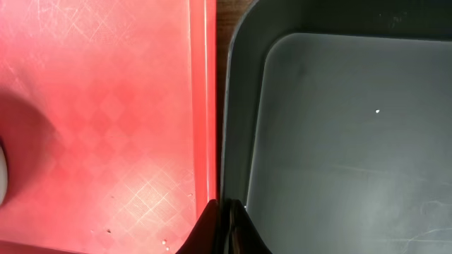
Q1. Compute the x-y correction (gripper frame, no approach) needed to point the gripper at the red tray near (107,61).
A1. 2.5 inches to the left; 2.0 inches up

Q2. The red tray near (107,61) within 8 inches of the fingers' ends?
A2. yes

